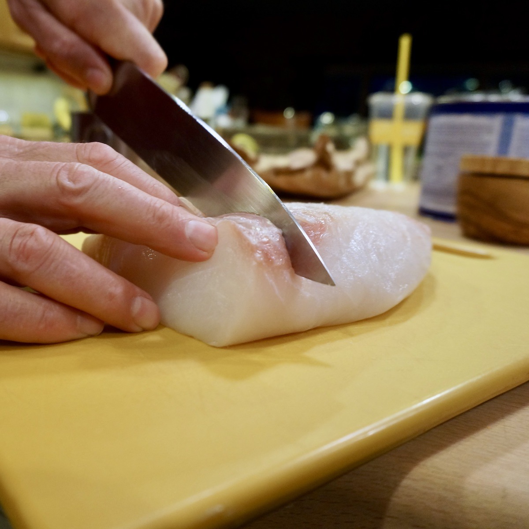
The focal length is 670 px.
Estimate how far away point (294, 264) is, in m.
0.241
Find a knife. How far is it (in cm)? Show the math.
Location: (196, 160)
Endpoints: (111, 88), (333, 283)
Apparent size = sqrt((333 - 111)**2 + (283 - 88)**2) = 295 px
Physical size ~ 12.0 cm
Depth = focal length * physical size / apparent size = 670 * 12.0 / 295 = 27.3 cm
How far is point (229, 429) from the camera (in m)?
0.190
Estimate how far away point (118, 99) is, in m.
0.325
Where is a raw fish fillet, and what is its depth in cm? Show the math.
Location: (270, 279)
Endpoints: (88, 253), (429, 258)
Apparent size = sqrt((429 - 88)**2 + (258 - 253)**2) = 341 px
Physical size ~ 12.4 cm
Depth = focal length * physical size / apparent size = 670 * 12.4 / 341 = 24.4 cm
